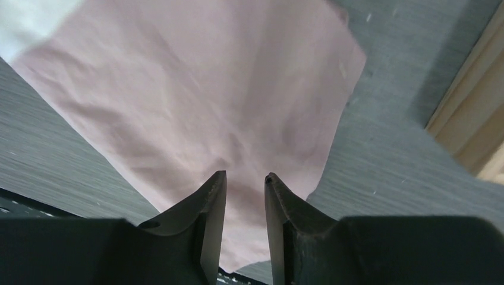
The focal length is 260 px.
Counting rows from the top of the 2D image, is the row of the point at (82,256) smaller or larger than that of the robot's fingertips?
larger
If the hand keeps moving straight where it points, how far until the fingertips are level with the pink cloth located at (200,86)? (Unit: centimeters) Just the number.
4.6
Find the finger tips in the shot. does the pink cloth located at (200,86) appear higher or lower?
higher
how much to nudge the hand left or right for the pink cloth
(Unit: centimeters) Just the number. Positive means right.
-2.6
